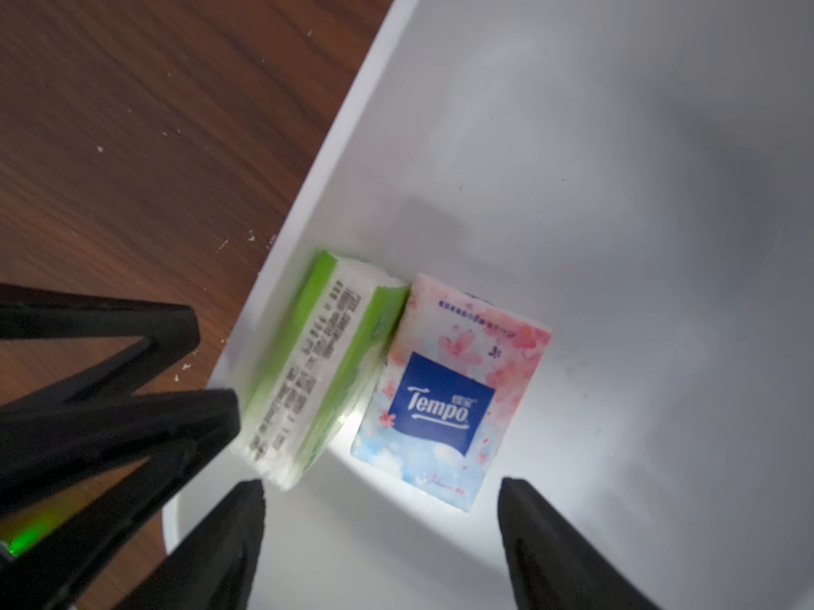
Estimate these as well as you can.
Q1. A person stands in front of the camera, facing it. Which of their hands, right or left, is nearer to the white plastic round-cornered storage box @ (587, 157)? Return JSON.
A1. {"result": "left"}

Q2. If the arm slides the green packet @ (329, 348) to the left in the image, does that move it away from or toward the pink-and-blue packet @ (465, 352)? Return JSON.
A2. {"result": "away from"}

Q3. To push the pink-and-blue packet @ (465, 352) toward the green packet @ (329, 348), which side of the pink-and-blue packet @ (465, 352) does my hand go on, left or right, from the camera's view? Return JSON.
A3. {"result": "right"}

